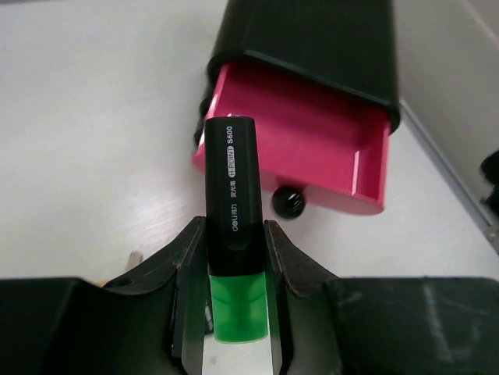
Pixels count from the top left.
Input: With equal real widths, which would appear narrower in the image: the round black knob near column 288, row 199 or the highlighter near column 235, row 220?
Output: the round black knob
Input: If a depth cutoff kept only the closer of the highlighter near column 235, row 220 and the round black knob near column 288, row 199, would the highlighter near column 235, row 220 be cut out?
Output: no
